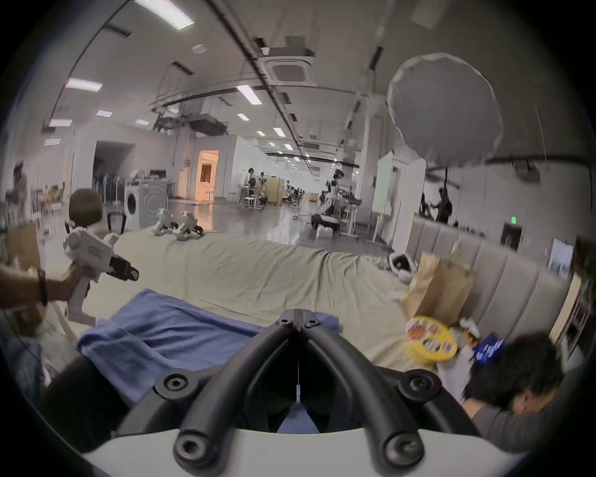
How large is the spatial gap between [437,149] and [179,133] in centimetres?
832.3

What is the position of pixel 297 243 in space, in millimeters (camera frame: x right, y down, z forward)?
(-4, 83, 3048)

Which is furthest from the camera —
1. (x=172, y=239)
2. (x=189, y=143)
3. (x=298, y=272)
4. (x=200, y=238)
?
(x=189, y=143)

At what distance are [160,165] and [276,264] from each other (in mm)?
7688

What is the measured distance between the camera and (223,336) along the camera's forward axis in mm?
371

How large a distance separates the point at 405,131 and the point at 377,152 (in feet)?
16.590

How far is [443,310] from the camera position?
45.6cm

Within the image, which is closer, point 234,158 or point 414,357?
point 414,357

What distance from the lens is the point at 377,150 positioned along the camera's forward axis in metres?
5.109

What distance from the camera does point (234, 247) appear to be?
0.980 m

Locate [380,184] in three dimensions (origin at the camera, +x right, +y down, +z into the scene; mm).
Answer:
(2114, -1396, 4116)

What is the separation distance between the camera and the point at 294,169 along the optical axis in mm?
6869

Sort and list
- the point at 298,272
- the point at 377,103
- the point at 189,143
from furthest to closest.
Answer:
the point at 189,143
the point at 377,103
the point at 298,272

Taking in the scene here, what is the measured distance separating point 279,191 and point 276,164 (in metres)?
1.301

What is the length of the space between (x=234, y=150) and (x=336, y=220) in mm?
4965

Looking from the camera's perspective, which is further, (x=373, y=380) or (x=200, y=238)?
(x=200, y=238)

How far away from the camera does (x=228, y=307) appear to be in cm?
48.1

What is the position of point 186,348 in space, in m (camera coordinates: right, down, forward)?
(-0.252, 0.247, 0.297)

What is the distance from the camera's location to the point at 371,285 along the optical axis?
0.761 m

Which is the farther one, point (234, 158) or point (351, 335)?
point (234, 158)

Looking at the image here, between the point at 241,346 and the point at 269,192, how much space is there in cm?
672.9

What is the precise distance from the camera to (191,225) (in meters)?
1.019

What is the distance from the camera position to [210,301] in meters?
0.485
